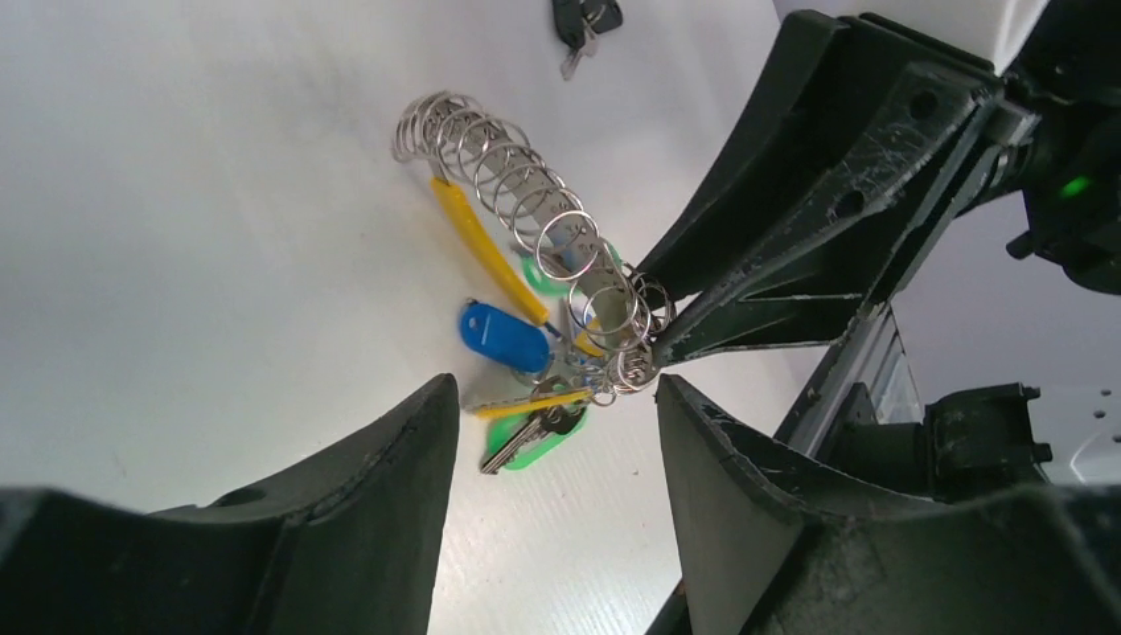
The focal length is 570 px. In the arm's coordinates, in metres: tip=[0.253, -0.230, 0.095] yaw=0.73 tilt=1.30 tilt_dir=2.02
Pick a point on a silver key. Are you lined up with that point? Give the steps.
Silver key: at (586, 52)
Where the gripper would land if lowered straight down: (389, 421)
Gap right in the image: about 0.105 m
Gap up in the image: about 0.230 m
Image right, in the arm's axes = (cos(yaw), sin(yaw)) = (cos(0.73), sin(0.73)) = (0.745, 0.667)
Image up, in the arm's axes = (-sin(yaw), cos(yaw)) = (-0.667, 0.745)
Move = gap right * image right + gap up * image up = 0.105 * (0.745, 0.667) + 0.230 * (-0.667, 0.745) = (-0.075, 0.241) m
New position = tip + move = (0.253, -0.230) + (-0.075, 0.241) = (0.178, 0.011) m
Distance to move = sqrt((-0.075)^2 + 0.241^2) = 0.252 m
Lined up (within 0.02 m)? 0.252 >= 0.02, so no
